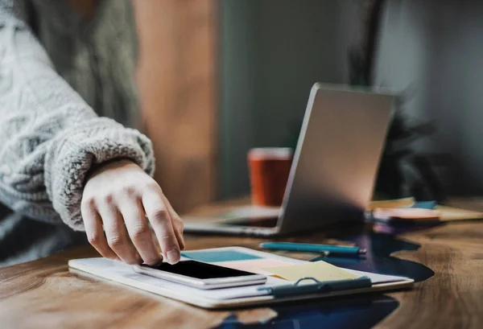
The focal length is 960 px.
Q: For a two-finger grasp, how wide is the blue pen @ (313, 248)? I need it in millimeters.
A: approx. 8 millimeters
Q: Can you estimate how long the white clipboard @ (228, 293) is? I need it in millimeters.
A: approx. 307 millimeters
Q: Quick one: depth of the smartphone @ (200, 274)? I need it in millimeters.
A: approx. 870 millimeters
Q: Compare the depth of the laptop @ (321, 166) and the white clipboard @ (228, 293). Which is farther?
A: the laptop
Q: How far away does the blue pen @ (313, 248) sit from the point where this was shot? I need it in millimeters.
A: approx. 1095 millimeters
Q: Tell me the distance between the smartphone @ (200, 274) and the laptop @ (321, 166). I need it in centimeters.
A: approx. 43.4 centimeters
